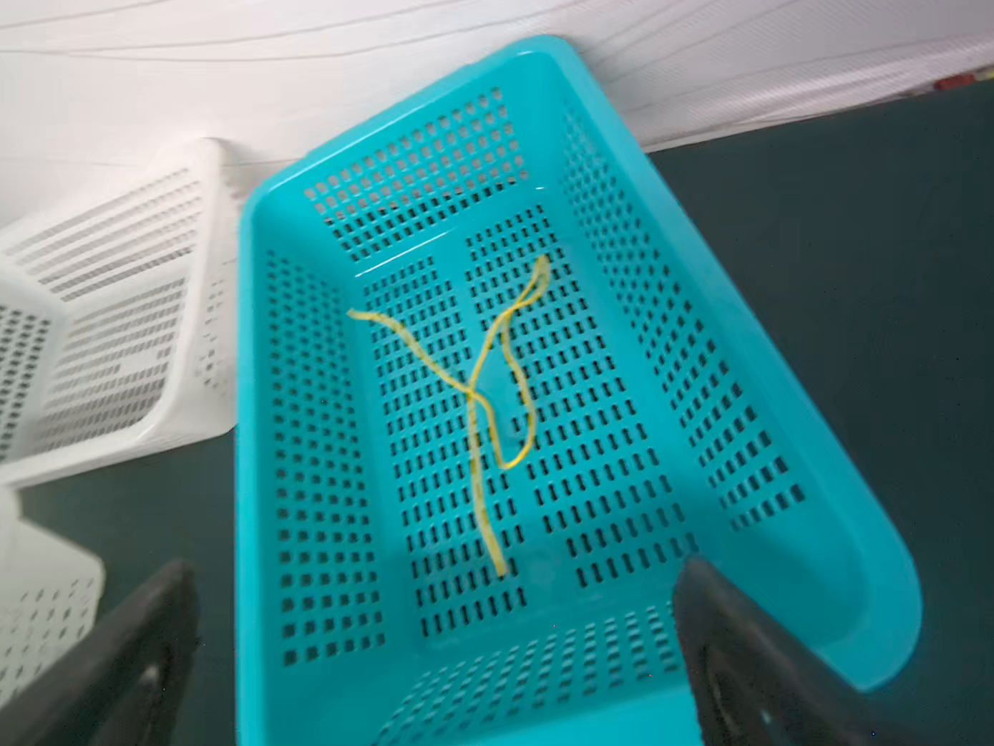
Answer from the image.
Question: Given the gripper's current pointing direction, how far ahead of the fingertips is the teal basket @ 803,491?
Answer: 7.0 cm

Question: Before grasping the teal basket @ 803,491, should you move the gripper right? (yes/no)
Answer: yes

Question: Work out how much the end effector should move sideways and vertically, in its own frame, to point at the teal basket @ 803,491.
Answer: right by 14.0 cm, then down by 5.0 cm

